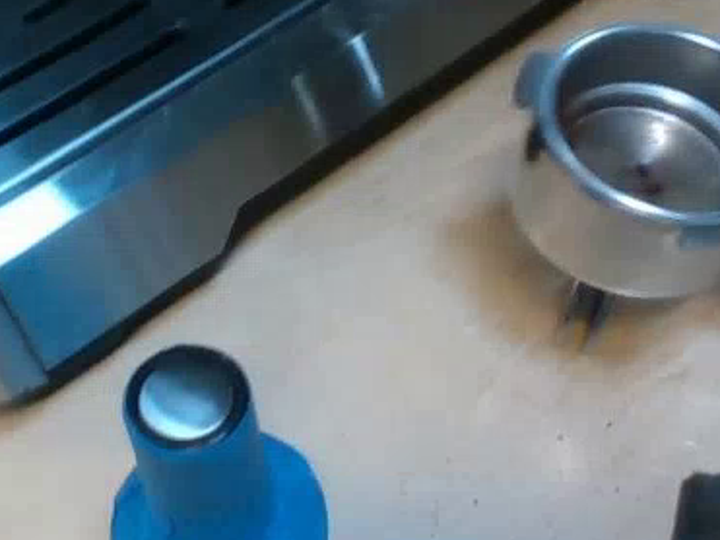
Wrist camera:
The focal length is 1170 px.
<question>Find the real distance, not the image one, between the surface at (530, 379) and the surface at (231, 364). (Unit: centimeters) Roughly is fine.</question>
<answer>Looks like 10 cm.</answer>
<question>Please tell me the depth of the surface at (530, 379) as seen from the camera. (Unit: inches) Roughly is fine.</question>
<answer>It's about 12 in away.</answer>
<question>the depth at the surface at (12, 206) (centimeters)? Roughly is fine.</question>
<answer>27 cm, roughly.</answer>
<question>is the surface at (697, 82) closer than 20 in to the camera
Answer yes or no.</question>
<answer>Yes.</answer>
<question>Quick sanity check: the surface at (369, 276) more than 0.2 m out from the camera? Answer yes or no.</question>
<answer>Yes.</answer>
